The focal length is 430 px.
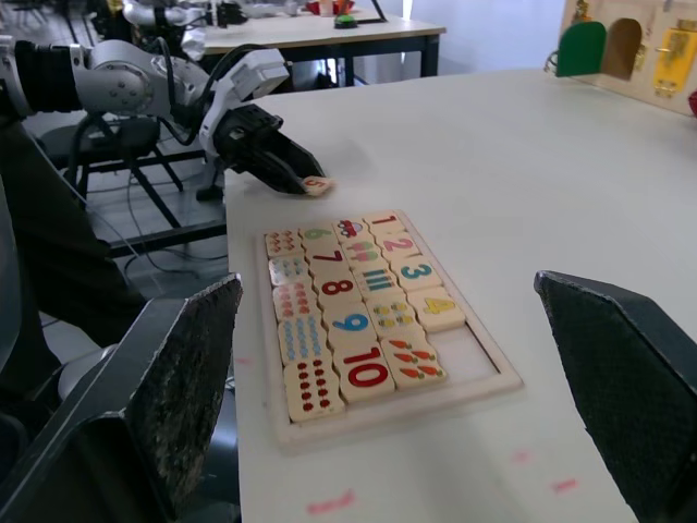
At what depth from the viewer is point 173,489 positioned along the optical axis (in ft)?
0.214

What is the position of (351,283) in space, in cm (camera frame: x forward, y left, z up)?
(29.3, -0.2, -1.6)

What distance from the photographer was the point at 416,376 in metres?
0.226

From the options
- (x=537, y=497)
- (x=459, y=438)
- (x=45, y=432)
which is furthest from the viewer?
(x=459, y=438)

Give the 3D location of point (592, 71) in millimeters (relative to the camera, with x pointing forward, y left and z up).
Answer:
(667, -393, 306)

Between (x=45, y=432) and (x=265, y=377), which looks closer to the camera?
(x=45, y=432)

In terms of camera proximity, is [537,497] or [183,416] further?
[537,497]

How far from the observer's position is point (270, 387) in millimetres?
229

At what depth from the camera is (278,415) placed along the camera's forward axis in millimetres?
215

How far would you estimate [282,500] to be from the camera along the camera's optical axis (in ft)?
0.597

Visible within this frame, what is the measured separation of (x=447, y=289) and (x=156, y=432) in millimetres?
244

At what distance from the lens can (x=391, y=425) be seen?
20.7 centimetres

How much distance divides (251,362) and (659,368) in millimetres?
217

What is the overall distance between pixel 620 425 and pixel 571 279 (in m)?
0.029

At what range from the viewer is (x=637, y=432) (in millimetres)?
68

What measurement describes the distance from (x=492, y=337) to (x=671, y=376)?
0.196m

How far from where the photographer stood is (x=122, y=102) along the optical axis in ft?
1.333

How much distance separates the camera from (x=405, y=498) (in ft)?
0.590

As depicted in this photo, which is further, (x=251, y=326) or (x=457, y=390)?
(x=251, y=326)

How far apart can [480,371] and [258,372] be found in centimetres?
12.5

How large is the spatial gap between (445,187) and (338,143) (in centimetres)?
17.9

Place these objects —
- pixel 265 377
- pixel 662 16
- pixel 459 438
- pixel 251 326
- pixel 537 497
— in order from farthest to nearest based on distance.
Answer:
pixel 662 16 → pixel 251 326 → pixel 265 377 → pixel 459 438 → pixel 537 497

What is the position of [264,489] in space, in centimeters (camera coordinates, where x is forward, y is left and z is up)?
(18.6, 3.8, -10.2)
